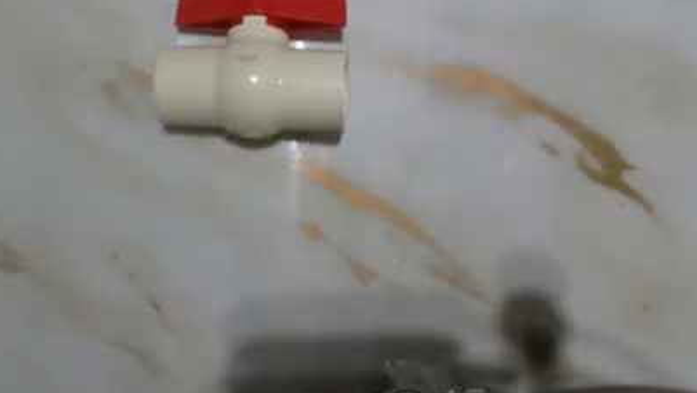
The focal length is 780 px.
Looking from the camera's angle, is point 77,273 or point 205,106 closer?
point 205,106

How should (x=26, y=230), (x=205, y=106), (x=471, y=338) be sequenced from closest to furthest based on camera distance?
(x=205, y=106)
(x=26, y=230)
(x=471, y=338)

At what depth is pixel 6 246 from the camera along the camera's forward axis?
32.8cm

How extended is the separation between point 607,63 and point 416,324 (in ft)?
0.46

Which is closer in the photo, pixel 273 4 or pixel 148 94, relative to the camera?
pixel 273 4

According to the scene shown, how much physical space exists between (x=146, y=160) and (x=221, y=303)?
0.07 m

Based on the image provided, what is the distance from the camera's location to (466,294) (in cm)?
35.1

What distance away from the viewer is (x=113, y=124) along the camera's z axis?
333 millimetres

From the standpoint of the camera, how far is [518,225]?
353 mm

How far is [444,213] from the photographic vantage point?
350 millimetres

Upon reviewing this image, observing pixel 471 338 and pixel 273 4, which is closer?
pixel 273 4

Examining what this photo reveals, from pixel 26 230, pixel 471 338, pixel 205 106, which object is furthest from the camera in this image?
pixel 471 338

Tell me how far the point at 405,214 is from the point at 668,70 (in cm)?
13.1

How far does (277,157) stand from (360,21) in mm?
70

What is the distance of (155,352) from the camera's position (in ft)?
1.10

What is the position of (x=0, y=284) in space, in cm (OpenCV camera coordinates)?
(-14.9, 3.8, 32.7)

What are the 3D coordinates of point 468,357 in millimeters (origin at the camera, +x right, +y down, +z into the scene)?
(52, 70, 350)

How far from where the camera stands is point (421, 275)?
34.8 cm

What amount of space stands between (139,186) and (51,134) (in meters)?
0.04

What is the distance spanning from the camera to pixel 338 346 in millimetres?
343

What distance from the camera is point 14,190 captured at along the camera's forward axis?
328 millimetres

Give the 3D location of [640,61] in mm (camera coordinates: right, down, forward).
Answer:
(127, -59, 359)

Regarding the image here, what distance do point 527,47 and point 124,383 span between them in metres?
0.23
